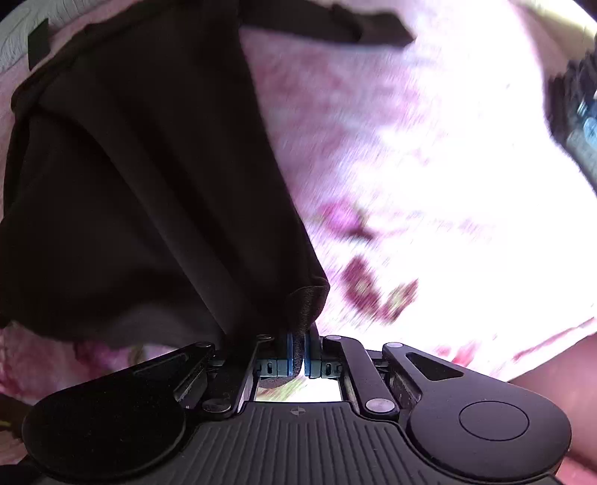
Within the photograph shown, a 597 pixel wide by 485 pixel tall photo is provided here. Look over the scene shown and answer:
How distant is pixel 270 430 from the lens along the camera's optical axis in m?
0.050

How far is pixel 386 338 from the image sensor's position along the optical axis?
24.7cm

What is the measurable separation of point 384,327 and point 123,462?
24.6cm

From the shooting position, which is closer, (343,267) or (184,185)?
(184,185)

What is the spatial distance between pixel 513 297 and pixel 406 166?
0.206 metres

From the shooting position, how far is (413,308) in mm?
252

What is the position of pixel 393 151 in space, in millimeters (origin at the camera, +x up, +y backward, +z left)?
(117, -276, -110)

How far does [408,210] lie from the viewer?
10.47 inches

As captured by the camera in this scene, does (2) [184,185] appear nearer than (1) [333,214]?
Yes

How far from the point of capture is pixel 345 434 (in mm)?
49

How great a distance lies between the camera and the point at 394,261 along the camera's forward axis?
0.845 ft

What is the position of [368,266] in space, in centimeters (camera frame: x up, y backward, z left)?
(-0.6, -25.6, -7.0)

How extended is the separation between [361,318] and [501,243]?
20.2 centimetres

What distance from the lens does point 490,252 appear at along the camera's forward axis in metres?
0.265

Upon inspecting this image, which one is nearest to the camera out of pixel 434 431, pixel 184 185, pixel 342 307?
pixel 434 431

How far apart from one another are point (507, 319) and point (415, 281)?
14.4 centimetres

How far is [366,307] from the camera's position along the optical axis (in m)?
0.250

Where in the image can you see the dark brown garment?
(141, 179)
